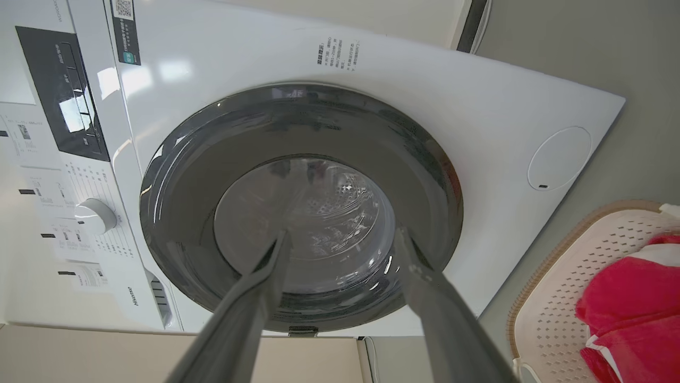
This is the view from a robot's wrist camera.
**Question:** Estimate the camera's range to the basket seen at (574, 255). Give it in centimeters. Format: JSON
**Answer:** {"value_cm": 30.3}

**Question:** how far away is the spot at (492, 132) from the camera in this shot
Give it in centimeters. Format: JSON
**Answer:** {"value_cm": 31.7}

**Question:** Looking at this photo, is the spot at (566, 275) farther from the camera than the spot at (202, 14)? Format: JSON
**Answer:** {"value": true}

**Question:** Compute the depth of the spot at (126, 86) in camera coordinates. Give it in centimeters. Format: JSON
**Answer:** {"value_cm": 29.2}

**Question:** What's the depth of the spot at (63, 111) in this frame? Give it in centimeters. Format: JSON
**Answer:** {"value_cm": 31.1}

**Question:** Of the two, the spot at (213, 54) and the spot at (602, 152), which one is farther back? Format: JSON
**Answer:** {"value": "spot at (602, 152)"}

**Question:** how far between the spot at (63, 111) and the spot at (566, 275)
Give it in centimeters. Format: JSON
**Answer:** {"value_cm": 67.3}

